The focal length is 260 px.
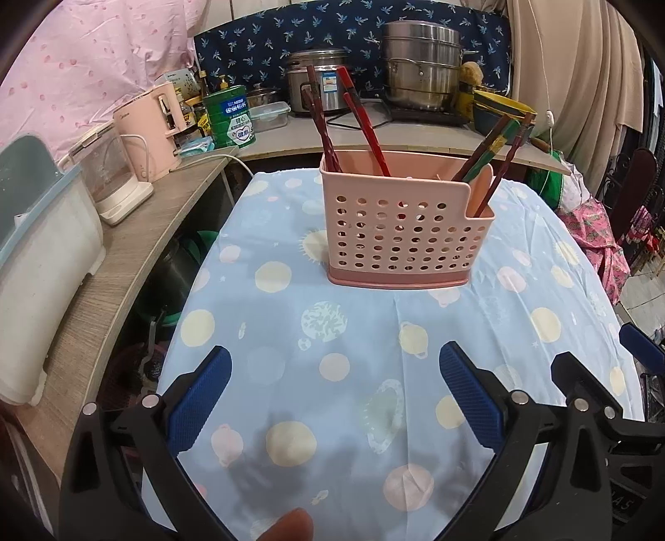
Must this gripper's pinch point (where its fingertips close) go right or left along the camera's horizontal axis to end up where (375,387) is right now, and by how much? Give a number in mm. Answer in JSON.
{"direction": "right", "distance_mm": 41}

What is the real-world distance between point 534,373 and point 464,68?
98.9 centimetres

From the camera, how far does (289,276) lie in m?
0.32

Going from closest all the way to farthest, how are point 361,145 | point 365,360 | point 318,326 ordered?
point 365,360
point 318,326
point 361,145

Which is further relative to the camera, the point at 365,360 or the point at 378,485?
the point at 365,360

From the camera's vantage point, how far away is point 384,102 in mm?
774

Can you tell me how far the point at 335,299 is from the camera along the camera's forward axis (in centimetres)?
29.9

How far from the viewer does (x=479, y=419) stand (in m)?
0.07

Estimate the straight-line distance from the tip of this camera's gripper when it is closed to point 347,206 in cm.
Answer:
14.0

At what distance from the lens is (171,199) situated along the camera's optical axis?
432mm

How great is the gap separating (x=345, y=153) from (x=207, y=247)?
57.6 centimetres

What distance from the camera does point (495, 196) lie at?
17.52 inches

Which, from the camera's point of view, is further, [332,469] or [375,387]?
[375,387]

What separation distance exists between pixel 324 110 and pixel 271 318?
0.78 meters

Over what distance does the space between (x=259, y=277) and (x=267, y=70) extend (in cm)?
109.2

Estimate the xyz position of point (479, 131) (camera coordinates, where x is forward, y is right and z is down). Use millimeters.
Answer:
(685, 504, -478)

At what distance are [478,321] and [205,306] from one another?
0.34 meters

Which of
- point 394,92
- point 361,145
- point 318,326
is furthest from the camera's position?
point 394,92

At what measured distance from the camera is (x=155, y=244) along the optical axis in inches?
13.18

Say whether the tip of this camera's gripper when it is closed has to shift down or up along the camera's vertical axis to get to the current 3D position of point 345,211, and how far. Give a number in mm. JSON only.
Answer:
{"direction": "up", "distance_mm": 91}

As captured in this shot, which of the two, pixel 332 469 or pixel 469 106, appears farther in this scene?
pixel 469 106

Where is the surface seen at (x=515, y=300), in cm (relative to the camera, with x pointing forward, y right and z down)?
(27.2, 23.8, 3.9)

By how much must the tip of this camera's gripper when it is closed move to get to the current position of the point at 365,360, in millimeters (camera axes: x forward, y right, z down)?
(116, 33, 57)

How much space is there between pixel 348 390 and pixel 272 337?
10.1cm

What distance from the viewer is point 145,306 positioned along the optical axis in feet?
1.70

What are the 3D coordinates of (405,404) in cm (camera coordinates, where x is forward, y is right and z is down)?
(21.3, 6.9, 12.8)

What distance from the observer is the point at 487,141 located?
17.1cm
